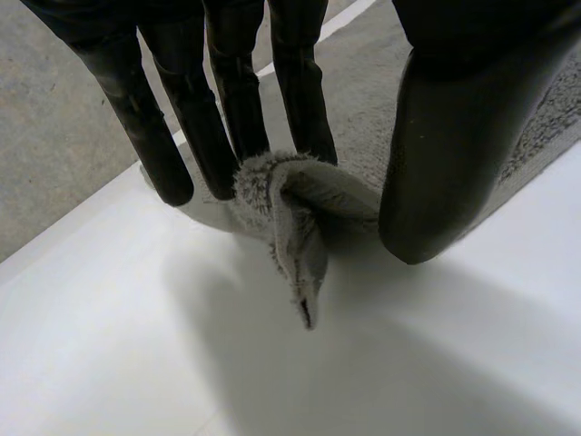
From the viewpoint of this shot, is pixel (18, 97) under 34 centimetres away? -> no
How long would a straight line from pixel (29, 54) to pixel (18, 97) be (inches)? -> 2.4 inches
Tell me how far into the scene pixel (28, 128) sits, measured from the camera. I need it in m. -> 0.505 metres
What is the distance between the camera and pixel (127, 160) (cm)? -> 58.3 centimetres
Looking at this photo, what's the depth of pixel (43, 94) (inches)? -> 19.9 inches
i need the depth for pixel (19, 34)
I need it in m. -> 0.478 metres
